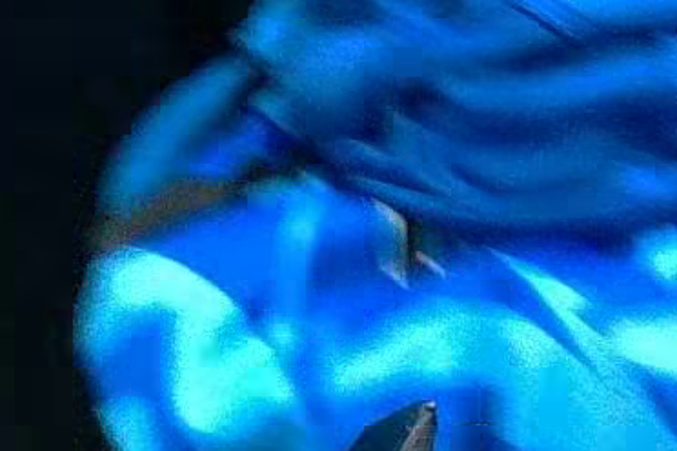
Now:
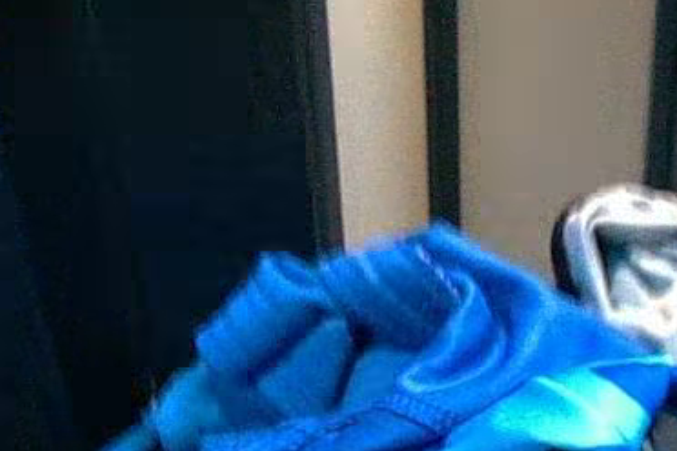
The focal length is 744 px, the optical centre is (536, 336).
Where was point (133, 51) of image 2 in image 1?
out of view
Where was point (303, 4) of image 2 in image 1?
out of view
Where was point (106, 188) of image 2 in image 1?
out of view
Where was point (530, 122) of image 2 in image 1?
out of view
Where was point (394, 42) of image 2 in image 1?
out of view
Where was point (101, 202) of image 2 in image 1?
out of view
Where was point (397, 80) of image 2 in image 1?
out of view
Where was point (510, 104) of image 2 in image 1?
out of view
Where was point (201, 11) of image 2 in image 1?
out of view
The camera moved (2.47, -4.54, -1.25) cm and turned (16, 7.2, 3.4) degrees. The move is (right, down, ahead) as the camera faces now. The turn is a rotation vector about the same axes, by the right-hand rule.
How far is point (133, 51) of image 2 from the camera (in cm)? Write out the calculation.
In image 1: out of view, so can't triangulate
Estimated depth ≈ 31.8 cm
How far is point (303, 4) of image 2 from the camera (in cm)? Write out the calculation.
In image 1: out of view, so can't triangulate
Estimated depth ≈ 38.5 cm
